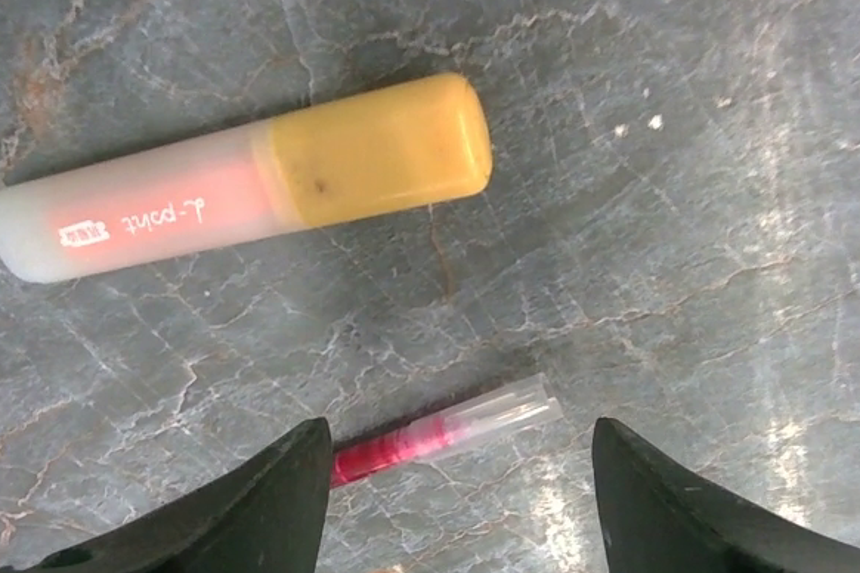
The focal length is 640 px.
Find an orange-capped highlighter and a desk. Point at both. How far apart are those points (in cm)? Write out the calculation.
Orange-capped highlighter: pixel (235, 176), depth: about 12.9 cm
Desk: pixel (794, 217), depth: about 14.2 cm
Offset across the image: about 12.0 cm
Depth offset = 14.2 - 12.9 = 1.3 cm
Total distance = sqrt(offset across the image^2 + depth offset^2) = sqrt(12.0^2 + 1.3^2) = 12.1 cm
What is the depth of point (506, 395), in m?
0.174
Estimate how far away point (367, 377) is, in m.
0.174
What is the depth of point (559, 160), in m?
0.139
